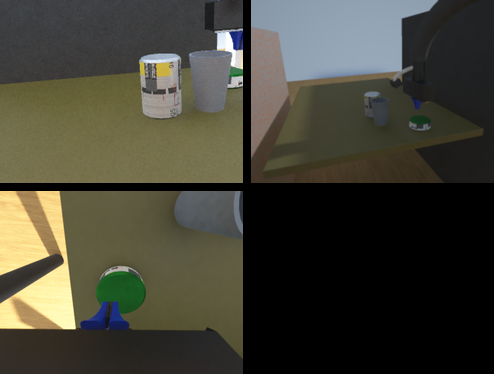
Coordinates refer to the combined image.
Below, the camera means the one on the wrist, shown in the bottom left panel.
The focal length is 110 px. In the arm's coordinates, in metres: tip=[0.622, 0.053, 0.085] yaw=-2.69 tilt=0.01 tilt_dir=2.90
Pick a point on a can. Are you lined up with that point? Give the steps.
Can: at (121, 288)
Going straight down, the gripper lands at: (113, 284)
Offset right in the image ≈ 0.013 m
Offset up in the image ≈ -0.007 m
Image right, in the arm's axes = (cos(yaw), sin(yaw)) = (cos(-2.69), sin(-2.69)) = (-0.900, -0.436)
Image up, in the arm's axes = (-sin(yaw), cos(yaw)) = (0.436, -0.900)
Move = offset right × image right + offset up × image up = 0.013 × (-0.900, -0.436) + (-0.007) × (0.436, -0.900) = (-0.015, 0.001) m
Target = tip + move = (0.622, 0.053) + (-0.015, 0.001) = (0.607, 0.054) m
Distance to move = √((-0.015)² + 0.001²) = 0.015 m
Lined up (within 0.02 m)? 0.015 < 0.02, so yes
